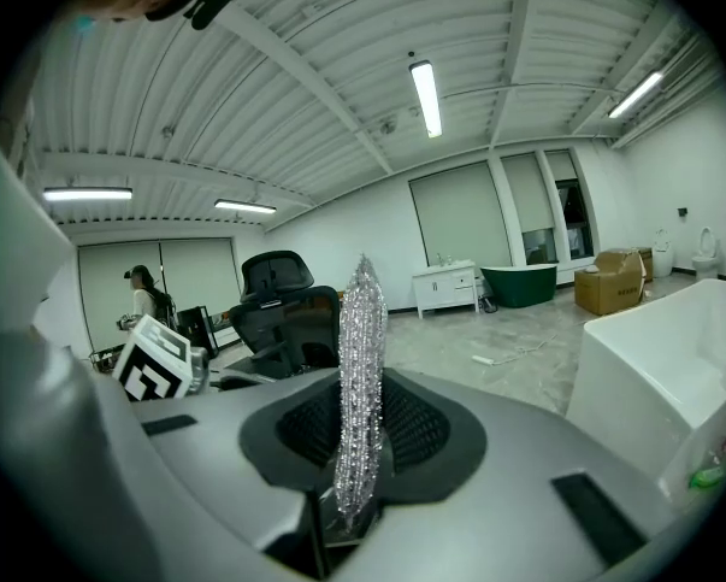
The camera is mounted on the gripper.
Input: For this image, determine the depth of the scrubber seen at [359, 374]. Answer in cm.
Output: 8.3 centimeters.
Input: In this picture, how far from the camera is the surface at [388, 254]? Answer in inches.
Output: 137.8 inches.
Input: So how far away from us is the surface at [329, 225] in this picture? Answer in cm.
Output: 388.8 centimeters.
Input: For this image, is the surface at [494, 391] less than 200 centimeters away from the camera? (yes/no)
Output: Yes.
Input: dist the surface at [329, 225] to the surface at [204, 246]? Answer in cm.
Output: 302.4 centimeters.
